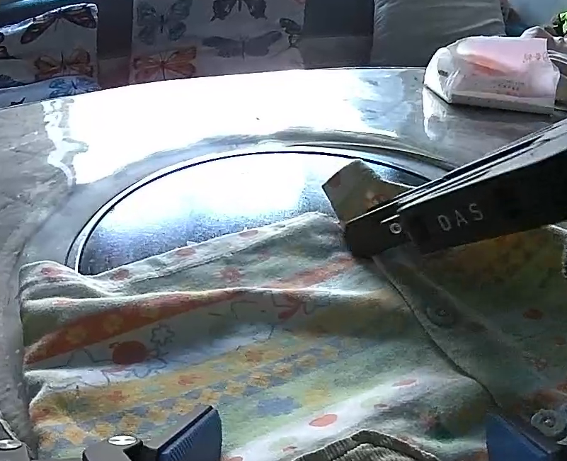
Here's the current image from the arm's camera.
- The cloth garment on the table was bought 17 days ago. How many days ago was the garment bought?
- The garment was bought 17 days ago.
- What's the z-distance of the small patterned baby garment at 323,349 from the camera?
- In this image, the depth of the small patterned baby garment at 323,349 is roughly 19.7 cm.
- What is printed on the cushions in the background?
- The cushions are printed with butterflies.
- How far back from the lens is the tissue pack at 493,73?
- The tissue pack at 493,73 is at a depth of 47.4 cm.
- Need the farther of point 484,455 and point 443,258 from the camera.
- Checking point 484,455 against point 443,258, the farther from the camera turns out to be point 443,258.
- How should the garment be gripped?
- Gently, by a fold of fabric.
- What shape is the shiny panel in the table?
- The shiny panel is round.
